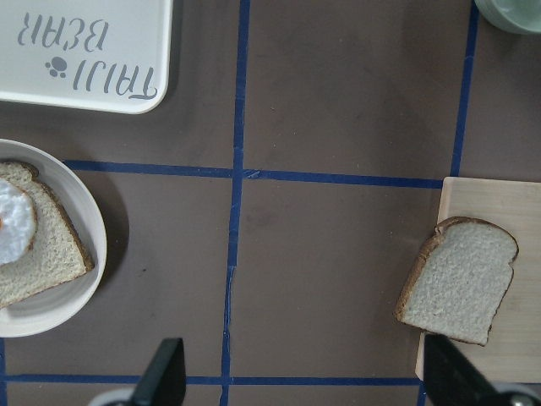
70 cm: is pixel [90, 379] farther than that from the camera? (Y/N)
N

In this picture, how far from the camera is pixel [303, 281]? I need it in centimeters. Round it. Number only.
44

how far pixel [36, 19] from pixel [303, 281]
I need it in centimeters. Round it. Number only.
37

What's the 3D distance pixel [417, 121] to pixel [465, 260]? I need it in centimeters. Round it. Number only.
16

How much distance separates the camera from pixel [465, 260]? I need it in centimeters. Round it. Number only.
42

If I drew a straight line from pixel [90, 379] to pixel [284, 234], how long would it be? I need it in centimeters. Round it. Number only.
27

